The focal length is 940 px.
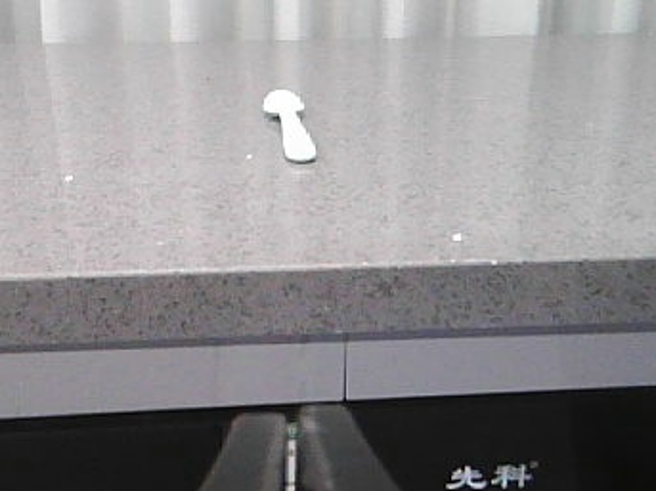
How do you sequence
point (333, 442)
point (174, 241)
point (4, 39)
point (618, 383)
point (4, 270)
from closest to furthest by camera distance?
point (333, 442) → point (4, 270) → point (174, 241) → point (618, 383) → point (4, 39)

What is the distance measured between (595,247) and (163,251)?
0.23 meters

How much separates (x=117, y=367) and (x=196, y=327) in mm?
49

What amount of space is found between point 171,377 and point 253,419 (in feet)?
1.30

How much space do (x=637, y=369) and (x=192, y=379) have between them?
0.814 feet

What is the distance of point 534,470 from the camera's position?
1.846ft

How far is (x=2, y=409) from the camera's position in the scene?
1.641ft

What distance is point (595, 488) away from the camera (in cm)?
57.2

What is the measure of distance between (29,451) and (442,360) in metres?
0.23

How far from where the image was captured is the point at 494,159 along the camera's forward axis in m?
0.66

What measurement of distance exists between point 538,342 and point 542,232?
6.1cm

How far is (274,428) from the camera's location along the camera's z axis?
0.366ft

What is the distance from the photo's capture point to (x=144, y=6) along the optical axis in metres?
1.09

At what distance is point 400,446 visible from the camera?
0.54 m

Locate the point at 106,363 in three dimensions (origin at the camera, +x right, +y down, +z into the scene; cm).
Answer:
(-11.6, 6.2, 49.3)

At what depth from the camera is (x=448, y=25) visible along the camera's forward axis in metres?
1.15

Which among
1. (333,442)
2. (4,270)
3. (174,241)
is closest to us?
(333,442)

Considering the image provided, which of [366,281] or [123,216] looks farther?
[123,216]

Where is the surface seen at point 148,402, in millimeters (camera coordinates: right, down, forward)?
(-96, 84, 504)

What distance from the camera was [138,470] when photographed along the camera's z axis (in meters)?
0.52

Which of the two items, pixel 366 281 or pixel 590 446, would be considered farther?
pixel 590 446

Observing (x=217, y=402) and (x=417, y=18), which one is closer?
(x=217, y=402)

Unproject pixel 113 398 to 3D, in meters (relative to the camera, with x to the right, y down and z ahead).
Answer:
(-0.114, 0.082, 0.501)
